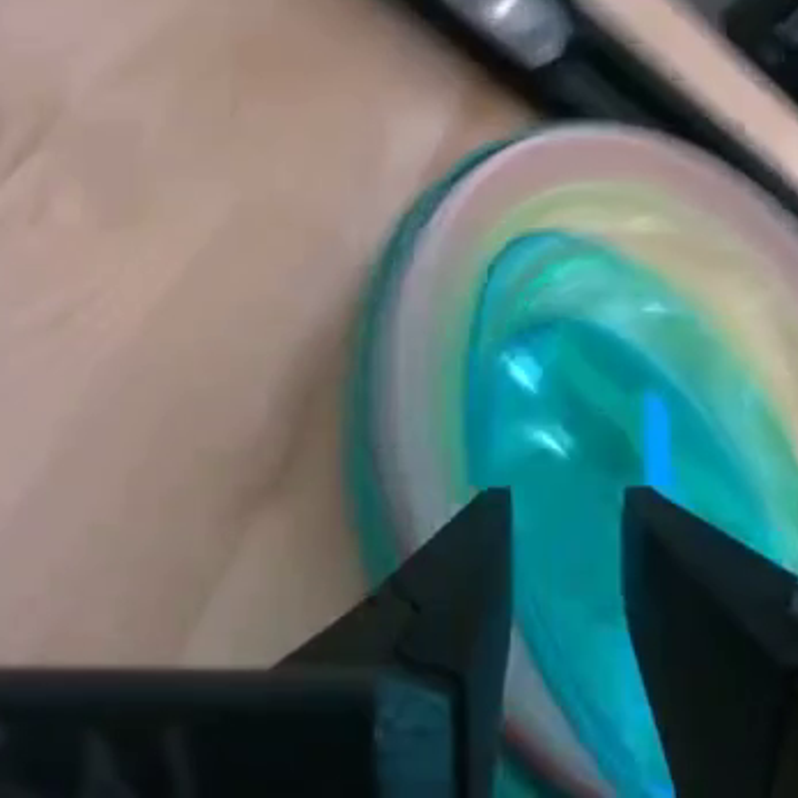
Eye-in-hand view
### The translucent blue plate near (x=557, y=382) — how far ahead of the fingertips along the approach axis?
The translucent blue plate near (x=557, y=382) is 3.4 inches ahead.

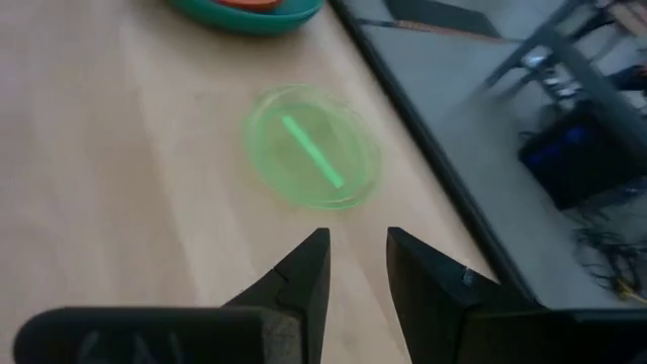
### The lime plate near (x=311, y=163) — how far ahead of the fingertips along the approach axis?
The lime plate near (x=311, y=163) is 9.1 inches ahead.

